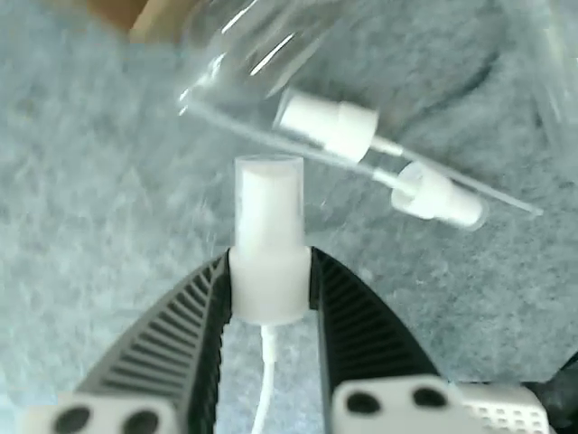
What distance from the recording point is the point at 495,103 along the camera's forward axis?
0.191 m

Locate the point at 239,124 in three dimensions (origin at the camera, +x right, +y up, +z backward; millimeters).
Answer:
(-23, 46, -197)

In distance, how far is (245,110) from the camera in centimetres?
19.5

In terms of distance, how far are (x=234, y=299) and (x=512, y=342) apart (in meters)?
0.190

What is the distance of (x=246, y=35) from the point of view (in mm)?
184

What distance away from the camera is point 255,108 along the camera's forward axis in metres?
0.194

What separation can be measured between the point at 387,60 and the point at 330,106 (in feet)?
0.109

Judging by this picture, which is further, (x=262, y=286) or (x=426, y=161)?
(x=426, y=161)

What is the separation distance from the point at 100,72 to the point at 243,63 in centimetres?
6.8

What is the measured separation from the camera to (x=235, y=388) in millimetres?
252

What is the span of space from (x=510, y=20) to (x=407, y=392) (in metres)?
0.174

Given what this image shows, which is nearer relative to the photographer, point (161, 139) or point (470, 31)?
point (470, 31)

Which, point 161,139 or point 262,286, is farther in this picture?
point 161,139

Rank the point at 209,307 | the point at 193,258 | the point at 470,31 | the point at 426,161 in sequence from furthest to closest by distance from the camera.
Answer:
the point at 193,258 > the point at 426,161 > the point at 470,31 > the point at 209,307

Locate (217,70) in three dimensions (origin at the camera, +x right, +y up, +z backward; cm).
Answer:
(-3.3, 6.9, -18.9)

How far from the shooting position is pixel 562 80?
18.6 cm

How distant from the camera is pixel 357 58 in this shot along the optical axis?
18.6cm

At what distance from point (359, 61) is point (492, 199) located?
3.81 inches

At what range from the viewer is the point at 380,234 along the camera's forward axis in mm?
215

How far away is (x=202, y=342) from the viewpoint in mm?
93

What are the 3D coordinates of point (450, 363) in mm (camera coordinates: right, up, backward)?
(96, -85, -242)

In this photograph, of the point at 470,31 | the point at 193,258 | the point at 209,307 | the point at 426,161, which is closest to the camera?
the point at 209,307

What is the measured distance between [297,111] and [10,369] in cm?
23.9
